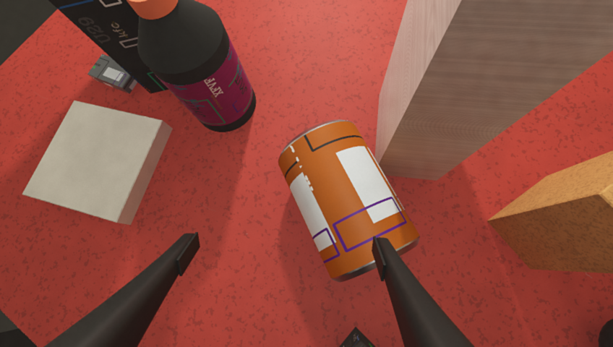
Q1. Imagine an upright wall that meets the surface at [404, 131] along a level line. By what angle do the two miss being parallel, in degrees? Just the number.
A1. 0

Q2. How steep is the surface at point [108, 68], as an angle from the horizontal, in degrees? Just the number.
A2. 0

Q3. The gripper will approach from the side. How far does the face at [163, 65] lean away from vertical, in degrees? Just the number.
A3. 36

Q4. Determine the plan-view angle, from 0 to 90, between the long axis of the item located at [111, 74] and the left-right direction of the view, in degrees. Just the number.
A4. 24

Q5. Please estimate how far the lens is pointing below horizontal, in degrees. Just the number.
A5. 72

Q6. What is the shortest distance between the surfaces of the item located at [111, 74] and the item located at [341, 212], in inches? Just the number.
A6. 8.3

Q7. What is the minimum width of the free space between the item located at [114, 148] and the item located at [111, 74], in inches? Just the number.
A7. 1.1

